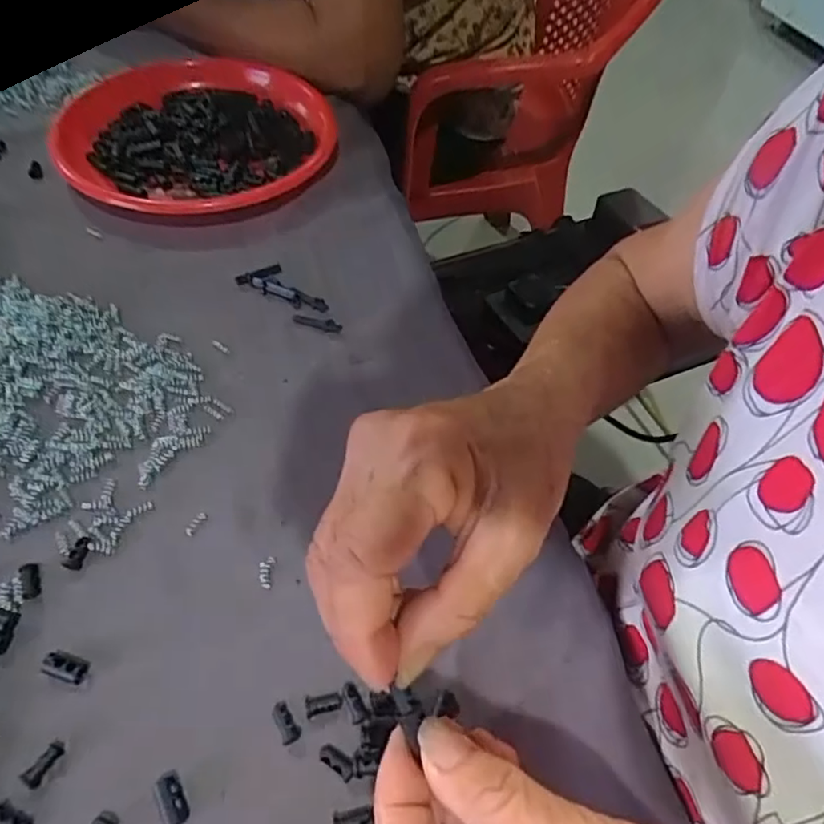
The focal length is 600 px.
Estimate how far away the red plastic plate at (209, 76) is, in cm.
50.8
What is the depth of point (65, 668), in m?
0.273
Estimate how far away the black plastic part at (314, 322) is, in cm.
41.6
